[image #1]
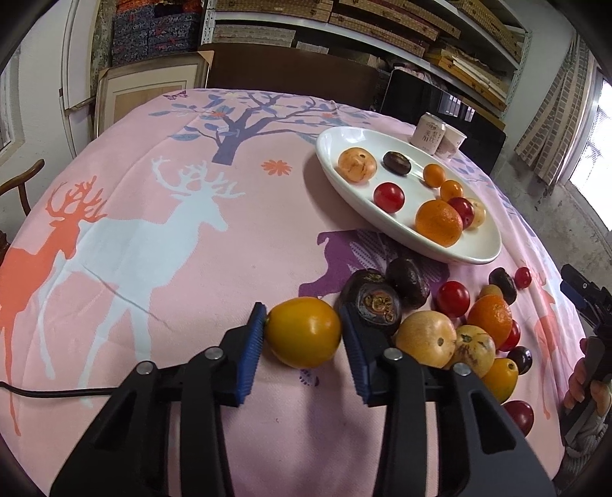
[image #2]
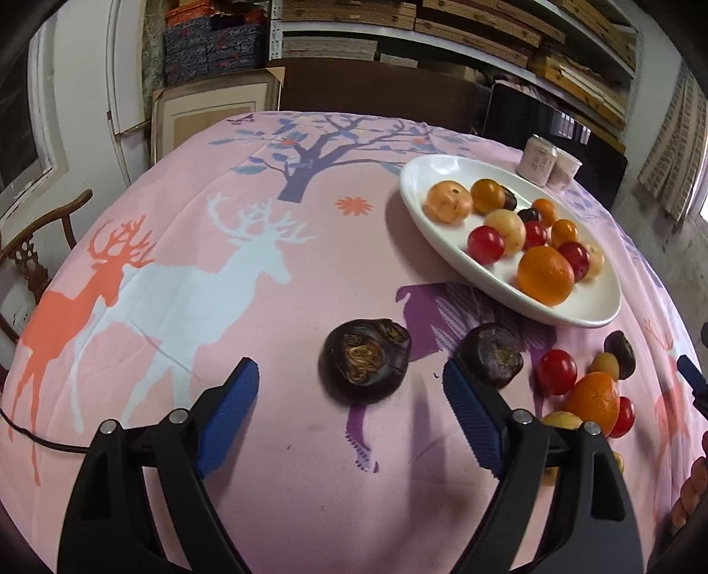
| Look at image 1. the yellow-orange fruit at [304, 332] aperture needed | 4 cm |
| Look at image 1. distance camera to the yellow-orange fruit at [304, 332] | 10 cm |
